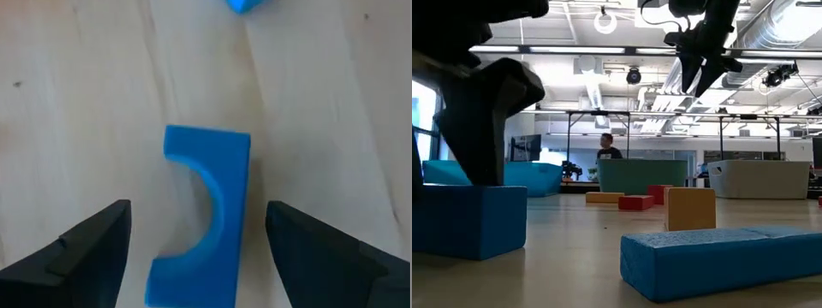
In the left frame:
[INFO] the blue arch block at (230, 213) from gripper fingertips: 0.4 in
